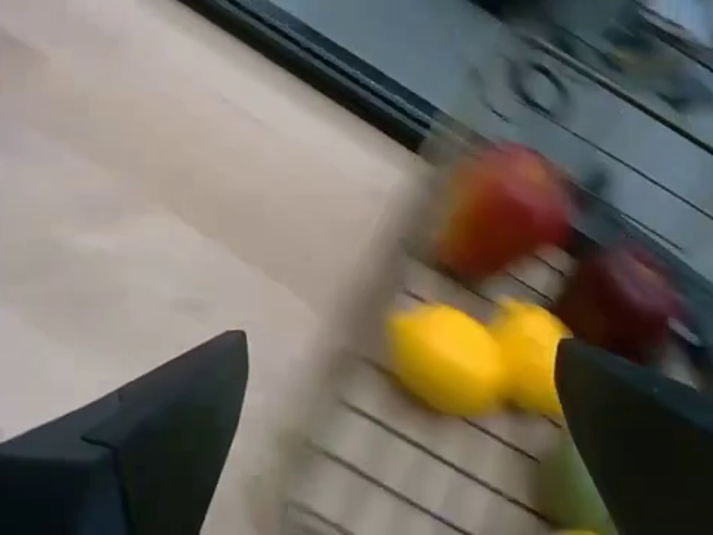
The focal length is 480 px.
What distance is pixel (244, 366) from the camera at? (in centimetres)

10.5

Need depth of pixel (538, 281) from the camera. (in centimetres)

35.3

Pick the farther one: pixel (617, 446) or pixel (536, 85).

pixel (536, 85)

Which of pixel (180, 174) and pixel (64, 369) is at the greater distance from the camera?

pixel (180, 174)

